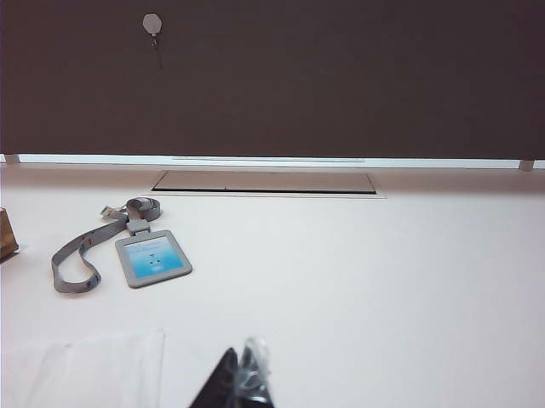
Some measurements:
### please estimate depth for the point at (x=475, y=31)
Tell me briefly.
63.8cm from the camera.

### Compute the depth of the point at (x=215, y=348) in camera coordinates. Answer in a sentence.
I'd say 32.9cm.

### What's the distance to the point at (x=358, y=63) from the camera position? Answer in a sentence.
The depth is 66.3cm.

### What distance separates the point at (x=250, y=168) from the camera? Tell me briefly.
Around 74.3cm.

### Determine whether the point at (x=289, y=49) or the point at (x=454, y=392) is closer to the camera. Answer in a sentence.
I'd say the point at (x=454, y=392).

